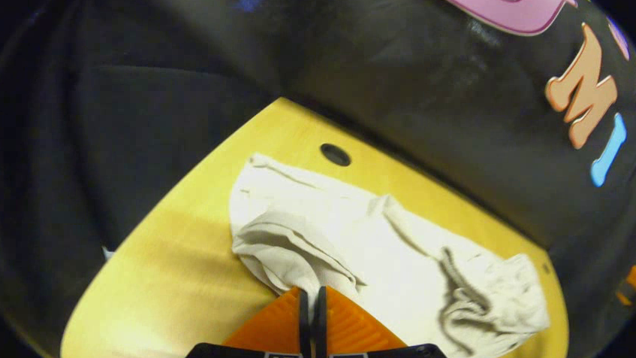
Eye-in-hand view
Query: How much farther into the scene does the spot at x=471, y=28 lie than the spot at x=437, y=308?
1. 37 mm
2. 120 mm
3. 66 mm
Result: 3
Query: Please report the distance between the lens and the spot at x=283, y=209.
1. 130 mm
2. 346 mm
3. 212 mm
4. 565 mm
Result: 3
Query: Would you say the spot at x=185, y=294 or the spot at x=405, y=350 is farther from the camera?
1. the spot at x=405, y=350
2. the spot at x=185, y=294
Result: 2
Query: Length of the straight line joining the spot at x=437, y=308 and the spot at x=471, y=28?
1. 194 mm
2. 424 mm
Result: 2
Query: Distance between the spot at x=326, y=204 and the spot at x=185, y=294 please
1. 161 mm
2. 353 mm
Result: 1
